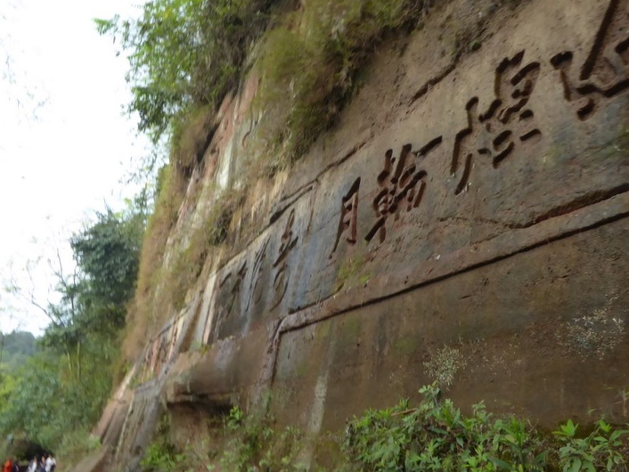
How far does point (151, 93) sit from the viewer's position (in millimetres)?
9162

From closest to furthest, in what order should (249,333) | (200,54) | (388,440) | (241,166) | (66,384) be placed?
(388,440)
(249,333)
(241,166)
(200,54)
(66,384)

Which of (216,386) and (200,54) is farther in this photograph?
(200,54)

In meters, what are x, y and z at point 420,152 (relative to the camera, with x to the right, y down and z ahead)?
(0.57, -0.45, 2.67)

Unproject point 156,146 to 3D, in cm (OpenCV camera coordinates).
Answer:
(-341, -193, 1078)

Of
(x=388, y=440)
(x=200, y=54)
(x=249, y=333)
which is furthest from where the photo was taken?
(x=200, y=54)

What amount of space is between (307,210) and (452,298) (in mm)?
1849

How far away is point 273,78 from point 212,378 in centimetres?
270

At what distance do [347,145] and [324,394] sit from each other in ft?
5.60

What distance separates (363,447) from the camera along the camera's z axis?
214 centimetres

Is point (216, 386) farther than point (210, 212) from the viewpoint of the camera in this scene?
No

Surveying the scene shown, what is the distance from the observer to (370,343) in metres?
2.52

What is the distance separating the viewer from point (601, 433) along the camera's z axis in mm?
1410

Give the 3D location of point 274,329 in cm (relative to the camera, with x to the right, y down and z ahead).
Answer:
(-29, 68, 358)

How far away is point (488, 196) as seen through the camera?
7.00 ft

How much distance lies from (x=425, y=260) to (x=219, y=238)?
410cm

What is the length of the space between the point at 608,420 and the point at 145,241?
10.9m

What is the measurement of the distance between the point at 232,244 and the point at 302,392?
9.19 ft

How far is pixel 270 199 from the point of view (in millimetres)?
4717

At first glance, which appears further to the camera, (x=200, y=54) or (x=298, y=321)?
(x=200, y=54)

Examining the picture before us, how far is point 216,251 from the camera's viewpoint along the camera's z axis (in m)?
6.10

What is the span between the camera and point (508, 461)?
1552 millimetres

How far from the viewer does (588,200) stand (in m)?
1.73
